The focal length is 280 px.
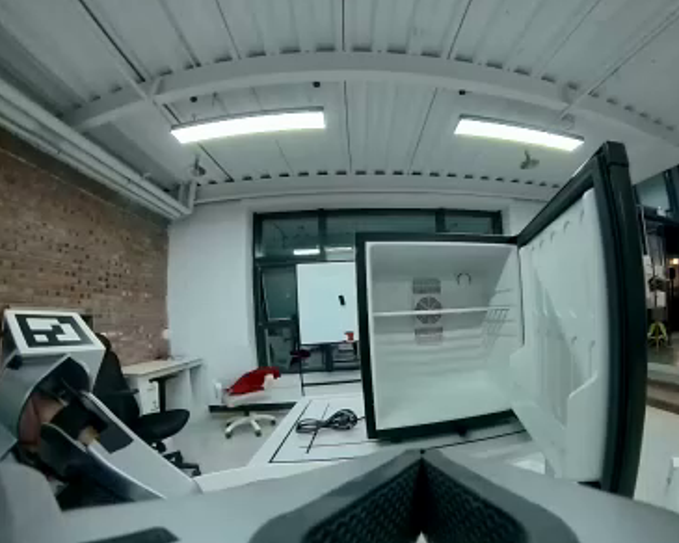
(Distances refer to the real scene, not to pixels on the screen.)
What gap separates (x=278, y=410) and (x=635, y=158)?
5.265m

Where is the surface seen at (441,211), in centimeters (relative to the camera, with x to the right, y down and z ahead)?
(146.2, -92.9, 394.4)

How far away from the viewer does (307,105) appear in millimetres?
2496

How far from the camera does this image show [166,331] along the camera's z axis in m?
3.602

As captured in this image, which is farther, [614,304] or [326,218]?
[326,218]

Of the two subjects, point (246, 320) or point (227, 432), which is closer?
point (227, 432)

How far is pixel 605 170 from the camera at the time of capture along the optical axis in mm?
214

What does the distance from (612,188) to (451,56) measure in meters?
2.201

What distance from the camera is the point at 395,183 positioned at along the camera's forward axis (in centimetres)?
380.9

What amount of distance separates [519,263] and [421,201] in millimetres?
3538

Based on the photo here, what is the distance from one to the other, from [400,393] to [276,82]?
7.173ft

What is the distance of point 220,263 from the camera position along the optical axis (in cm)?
380.9

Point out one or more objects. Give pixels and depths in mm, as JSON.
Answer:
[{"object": "open fridge", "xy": [432, 339], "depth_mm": 779}]

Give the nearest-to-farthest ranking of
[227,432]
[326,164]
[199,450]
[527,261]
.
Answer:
[527,261] < [199,450] < [227,432] < [326,164]

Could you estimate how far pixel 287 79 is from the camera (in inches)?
74.77

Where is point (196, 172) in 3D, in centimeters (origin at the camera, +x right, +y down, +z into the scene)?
(-143.8, -98.5, 278.1)

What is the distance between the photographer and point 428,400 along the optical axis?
68.1 cm

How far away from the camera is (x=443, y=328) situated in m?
0.782
